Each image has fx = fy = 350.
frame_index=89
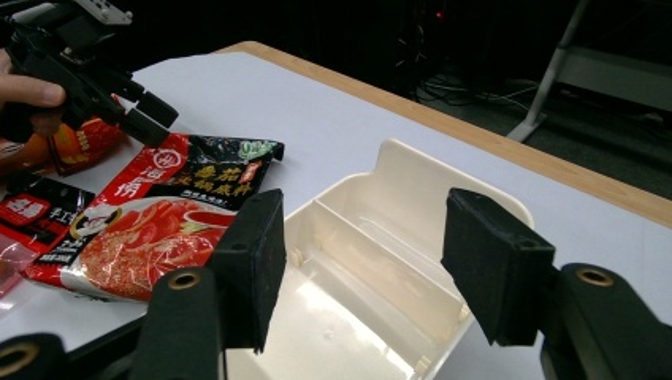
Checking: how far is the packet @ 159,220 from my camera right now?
Approx. 27.7 centimeters
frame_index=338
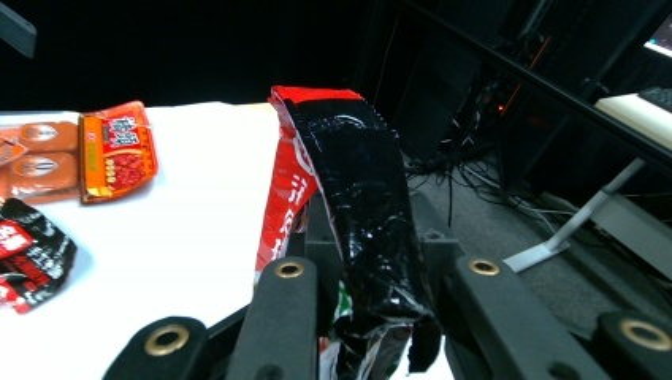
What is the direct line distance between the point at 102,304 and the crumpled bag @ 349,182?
Approx. 34.7 centimeters
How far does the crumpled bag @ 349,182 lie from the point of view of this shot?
Approx. 8.8 centimeters
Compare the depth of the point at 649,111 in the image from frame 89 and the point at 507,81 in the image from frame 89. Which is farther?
The point at 507,81 in the image from frame 89
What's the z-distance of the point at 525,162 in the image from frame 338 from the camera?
Approx. 153.5 centimeters
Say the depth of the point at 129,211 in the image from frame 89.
Approx. 28.9 centimeters
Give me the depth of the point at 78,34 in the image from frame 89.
Approx. 28.9 centimeters
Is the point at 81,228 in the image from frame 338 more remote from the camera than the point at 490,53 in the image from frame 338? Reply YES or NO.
NO
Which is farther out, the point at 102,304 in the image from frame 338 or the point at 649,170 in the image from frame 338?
The point at 649,170 in the image from frame 338
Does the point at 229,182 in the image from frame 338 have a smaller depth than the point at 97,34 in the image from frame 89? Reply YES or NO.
NO
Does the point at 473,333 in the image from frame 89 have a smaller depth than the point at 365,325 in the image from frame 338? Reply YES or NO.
NO
